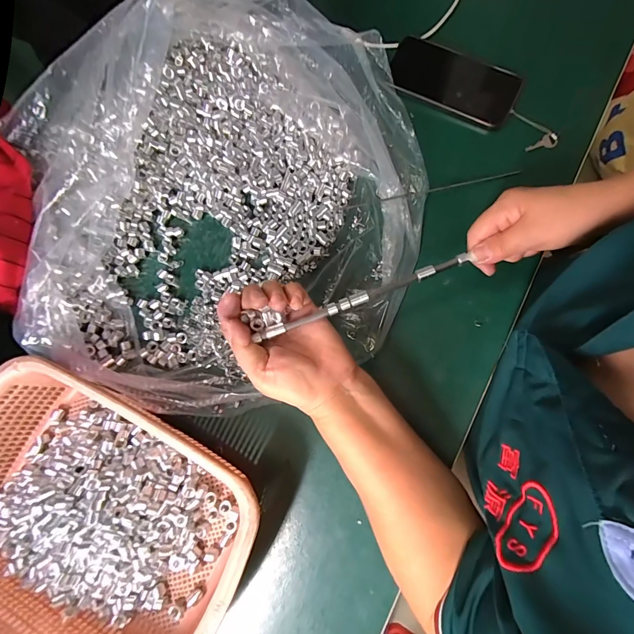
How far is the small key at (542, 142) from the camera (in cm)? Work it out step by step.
Endpoints: (527, 152), (553, 132)
Physical size ≈ 3.9 cm
Size in pixels = sqrt((553 - 527)^2 + (152 - 132)^2) = 33 px
Focal length ≈ 350 px
Depth = focal length * physical size / size in pixels = 350 * 3.9 / 33 = 41.4 cm
